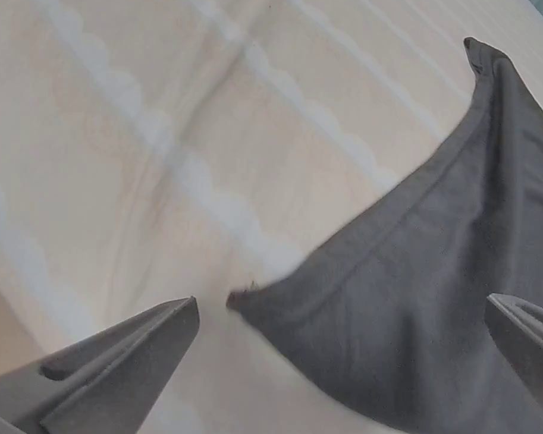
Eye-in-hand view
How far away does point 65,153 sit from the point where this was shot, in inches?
4.8 inches

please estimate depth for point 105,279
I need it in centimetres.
11.6 centimetres

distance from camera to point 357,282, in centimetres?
13.7 centimetres

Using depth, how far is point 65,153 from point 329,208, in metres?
0.122 metres

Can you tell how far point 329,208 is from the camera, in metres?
0.151 metres

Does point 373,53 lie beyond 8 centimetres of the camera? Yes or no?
yes

